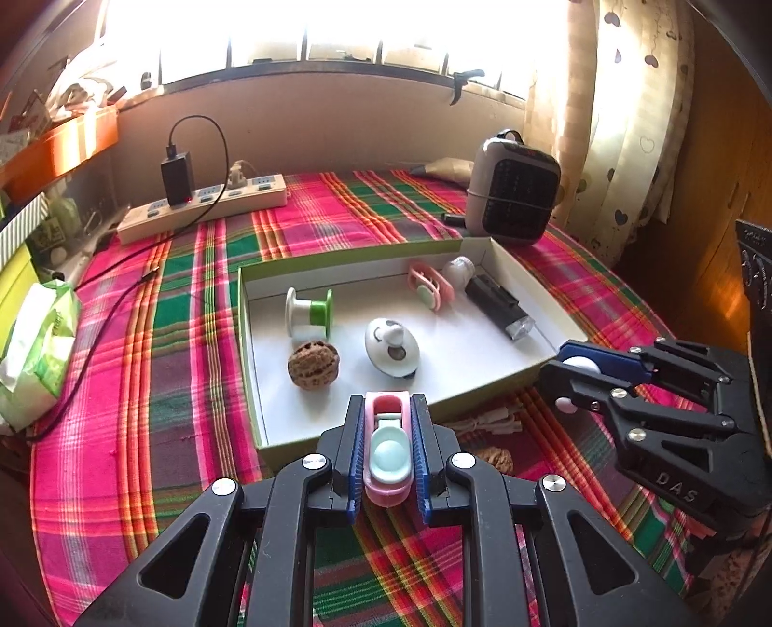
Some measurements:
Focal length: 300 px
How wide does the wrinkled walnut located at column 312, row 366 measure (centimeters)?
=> 3.2 centimetres
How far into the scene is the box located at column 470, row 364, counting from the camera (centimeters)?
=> 21.1 centimetres
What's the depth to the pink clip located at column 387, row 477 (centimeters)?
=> 9.2 centimetres
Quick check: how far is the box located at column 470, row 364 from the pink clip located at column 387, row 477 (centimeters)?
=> 13.6 centimetres
